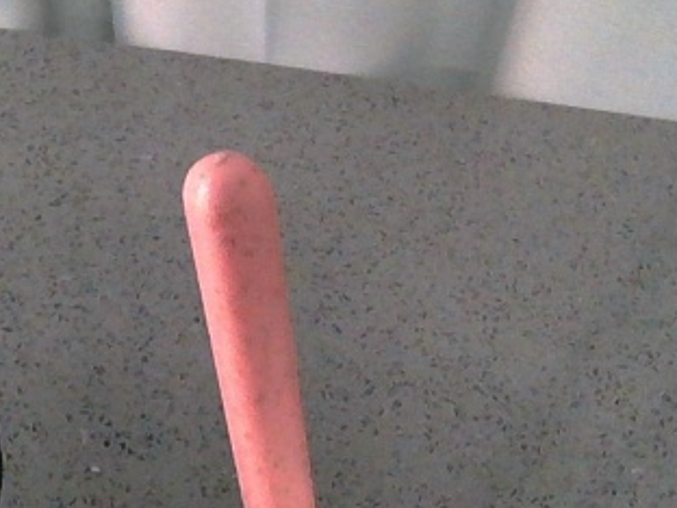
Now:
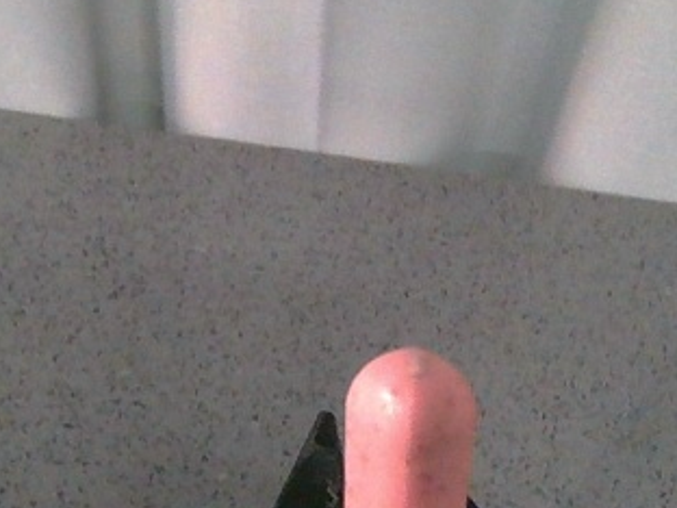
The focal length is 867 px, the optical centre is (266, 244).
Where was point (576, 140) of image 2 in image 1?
[526, 49]
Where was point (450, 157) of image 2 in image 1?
[402, 70]
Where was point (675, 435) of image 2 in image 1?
[614, 335]
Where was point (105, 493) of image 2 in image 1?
[44, 393]
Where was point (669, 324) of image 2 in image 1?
[612, 230]
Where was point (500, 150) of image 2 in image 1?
[452, 63]
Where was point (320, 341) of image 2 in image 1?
hidden
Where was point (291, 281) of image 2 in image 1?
hidden
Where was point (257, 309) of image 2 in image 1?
hidden
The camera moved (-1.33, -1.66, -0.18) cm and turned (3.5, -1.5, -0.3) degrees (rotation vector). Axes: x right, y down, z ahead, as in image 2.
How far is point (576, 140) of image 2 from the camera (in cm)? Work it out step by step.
Match in image 1: (526, 49)
Lens distortion: small
Without the rotation = (526, 49) rotated by (-3.5, 1.5, 0.3) degrees = (549, 104)
Disparity in y = 104 - 140 = -36 px
Pixels from centre = 104 - 244 = -140 px
Depth = (focal length * move down - pixels from centre * move ahead) / disparity = (867 * (-1.66) - (-140) * (-0.18)) / (-36) = (-1439.22 - 25.2) / (-36) = -1464.42 / (-36) = 40.7 cm
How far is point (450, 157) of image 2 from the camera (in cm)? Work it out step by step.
Match in image 1: (402, 70)
Lens distortion: small
Without the rotation = (402, 70) rotated by (-3.5, 1.5, 0.3) degrees = (425, 125)
Disparity in y = 125 - 157 = -32 px
Pixels from centre = 125 - 244 = -119 px
Depth = (focal length * move down - pixels from centre * move ahead) / disparity = (867 * (-1.66) - (-119) * (-0.18)) / (-32) = (-1439.22 - 21.42) / (-32) = -1460.64 / (-32) = 45.6 cm
